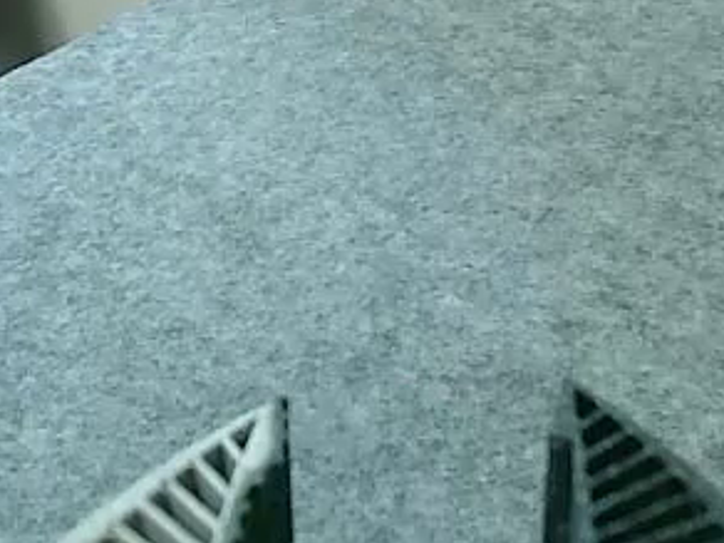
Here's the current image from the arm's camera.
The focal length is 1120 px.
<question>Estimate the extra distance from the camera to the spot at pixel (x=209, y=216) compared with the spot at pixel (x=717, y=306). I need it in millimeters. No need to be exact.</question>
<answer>about 61 mm</answer>
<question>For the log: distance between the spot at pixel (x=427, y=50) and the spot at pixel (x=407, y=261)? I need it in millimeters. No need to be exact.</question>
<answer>about 118 mm</answer>
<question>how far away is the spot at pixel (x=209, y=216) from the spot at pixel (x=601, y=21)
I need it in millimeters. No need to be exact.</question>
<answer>about 171 mm</answer>
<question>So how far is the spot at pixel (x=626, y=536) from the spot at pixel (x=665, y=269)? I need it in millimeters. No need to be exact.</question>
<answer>about 231 mm</answer>
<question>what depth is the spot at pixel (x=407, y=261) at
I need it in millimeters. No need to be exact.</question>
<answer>about 342 mm</answer>
